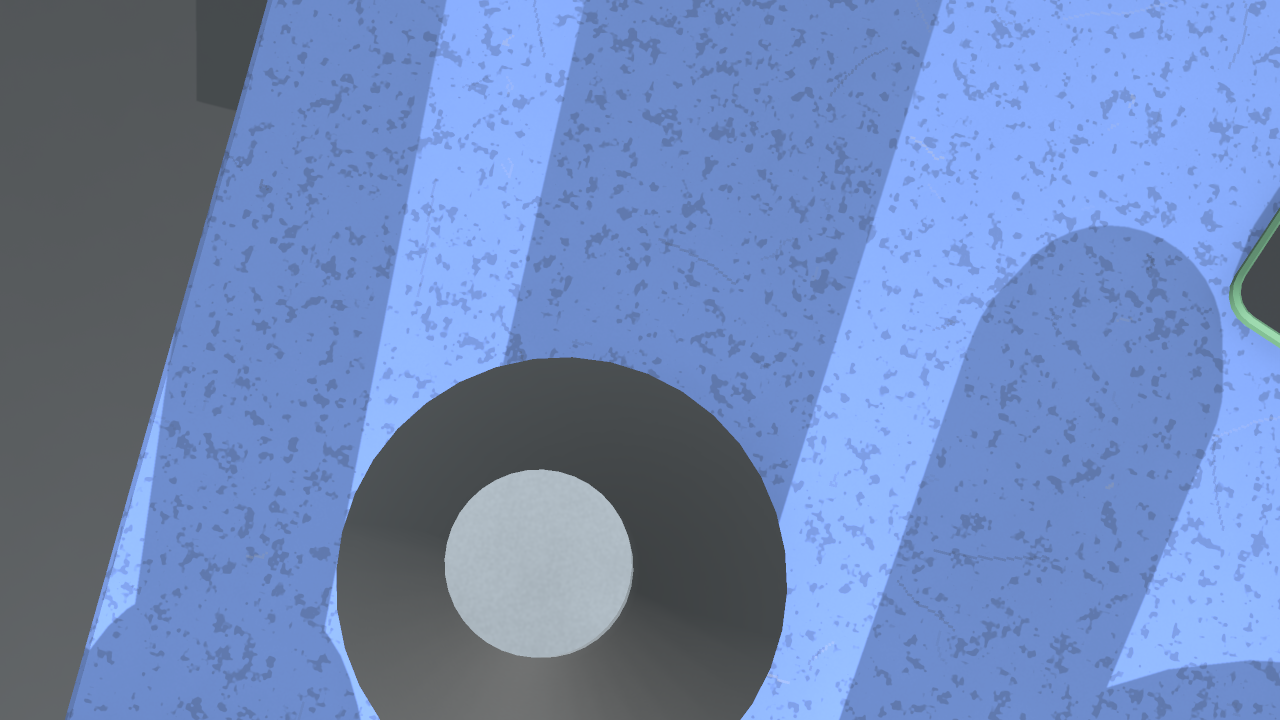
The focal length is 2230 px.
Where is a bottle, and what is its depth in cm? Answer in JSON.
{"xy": [561, 555], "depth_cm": 35.7}
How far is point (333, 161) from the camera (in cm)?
68.4
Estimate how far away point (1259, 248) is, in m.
0.669
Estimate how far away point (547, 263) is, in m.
0.679
